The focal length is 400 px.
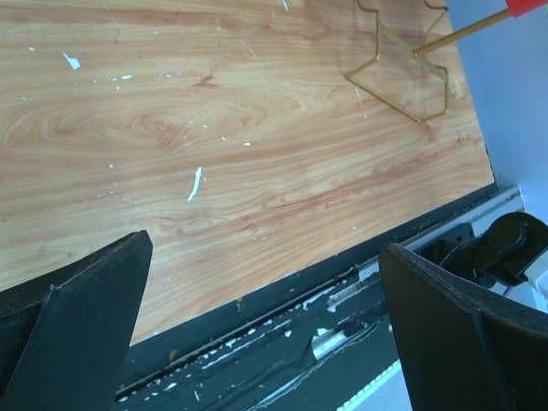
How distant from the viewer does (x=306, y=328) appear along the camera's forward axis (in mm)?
404

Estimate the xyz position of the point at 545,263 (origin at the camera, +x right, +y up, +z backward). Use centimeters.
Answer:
(28.4, -6.0, -41.6)

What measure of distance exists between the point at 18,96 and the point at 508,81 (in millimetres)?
753

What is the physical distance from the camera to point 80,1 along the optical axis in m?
0.31

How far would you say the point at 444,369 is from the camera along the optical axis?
0.318 feet

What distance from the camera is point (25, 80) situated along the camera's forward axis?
0.929ft

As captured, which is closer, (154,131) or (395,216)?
(154,131)

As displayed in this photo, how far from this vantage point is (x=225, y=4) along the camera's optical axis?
0.40 metres

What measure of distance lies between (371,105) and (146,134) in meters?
0.31

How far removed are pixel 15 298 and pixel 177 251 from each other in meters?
0.25

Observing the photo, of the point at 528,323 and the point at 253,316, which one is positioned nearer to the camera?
the point at 528,323

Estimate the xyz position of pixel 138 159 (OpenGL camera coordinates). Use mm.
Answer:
(-112, 38, -325)

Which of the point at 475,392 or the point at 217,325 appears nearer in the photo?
the point at 475,392

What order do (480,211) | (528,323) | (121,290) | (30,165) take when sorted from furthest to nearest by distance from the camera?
(480,211) > (30,165) > (121,290) > (528,323)

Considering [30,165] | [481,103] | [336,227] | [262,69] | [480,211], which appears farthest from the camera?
[481,103]

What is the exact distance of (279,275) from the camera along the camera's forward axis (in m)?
0.39

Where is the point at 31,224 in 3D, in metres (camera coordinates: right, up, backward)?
(-0.171, -0.014, -0.274)

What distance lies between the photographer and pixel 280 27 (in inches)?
17.34

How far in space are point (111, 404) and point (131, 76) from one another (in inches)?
11.04

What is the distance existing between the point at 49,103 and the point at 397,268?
281 mm

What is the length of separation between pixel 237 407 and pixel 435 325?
0.29 m

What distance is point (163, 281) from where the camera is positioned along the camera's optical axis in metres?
0.32

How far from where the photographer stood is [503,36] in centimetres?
69.3
